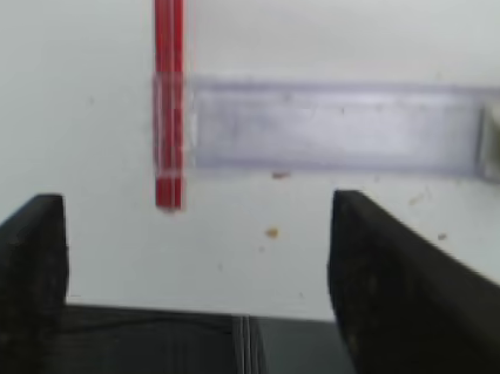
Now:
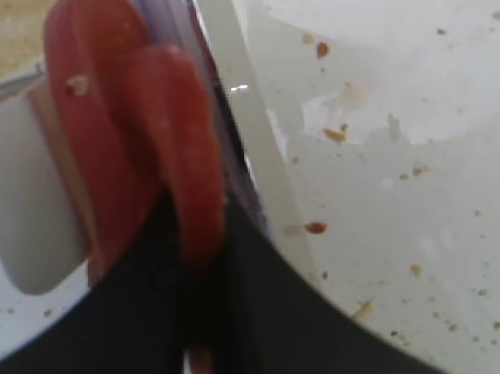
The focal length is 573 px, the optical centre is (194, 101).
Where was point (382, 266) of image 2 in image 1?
out of view
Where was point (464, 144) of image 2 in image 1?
out of view
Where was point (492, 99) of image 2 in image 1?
out of view
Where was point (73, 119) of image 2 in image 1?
out of view
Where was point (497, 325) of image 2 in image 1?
out of view
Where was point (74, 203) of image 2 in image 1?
out of view
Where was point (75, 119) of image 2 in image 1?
out of view
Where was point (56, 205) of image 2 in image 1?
out of view
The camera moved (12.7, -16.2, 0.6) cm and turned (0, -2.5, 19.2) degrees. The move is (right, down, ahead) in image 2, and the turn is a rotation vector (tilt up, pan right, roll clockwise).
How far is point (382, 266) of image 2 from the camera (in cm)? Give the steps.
In image 1: out of view, so can't triangulate
Depth ~ 17.6 cm
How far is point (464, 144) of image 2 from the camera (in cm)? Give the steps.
In image 1: out of view, so can't triangulate
Depth ~ 16.3 cm
